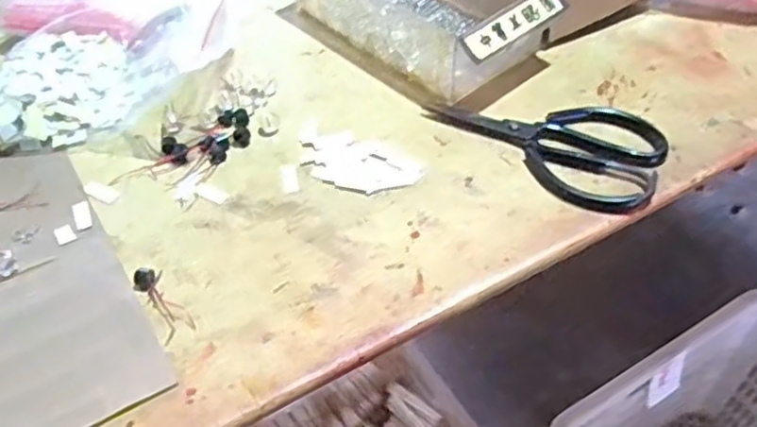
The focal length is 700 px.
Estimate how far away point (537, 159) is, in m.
0.55
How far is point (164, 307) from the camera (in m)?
0.45
